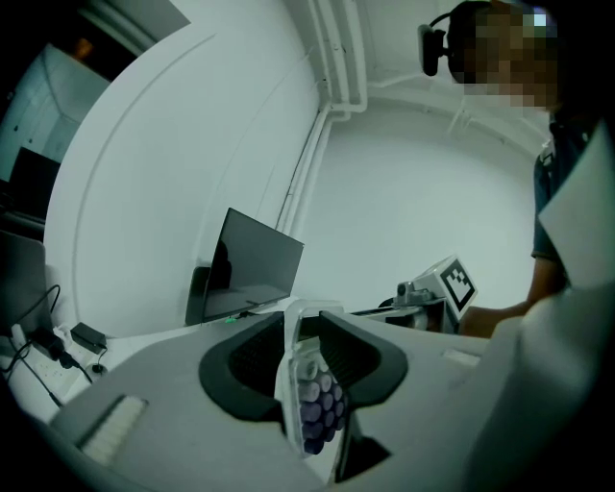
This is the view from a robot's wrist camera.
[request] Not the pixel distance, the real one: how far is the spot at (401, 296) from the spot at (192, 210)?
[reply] Best guess: 26.2 inches.
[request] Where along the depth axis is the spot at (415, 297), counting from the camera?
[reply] Its depth is about 6.6 inches.
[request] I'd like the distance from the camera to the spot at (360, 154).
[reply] Maybe 51.8 inches.
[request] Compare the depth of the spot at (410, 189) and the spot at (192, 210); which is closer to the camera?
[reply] The spot at (192, 210).
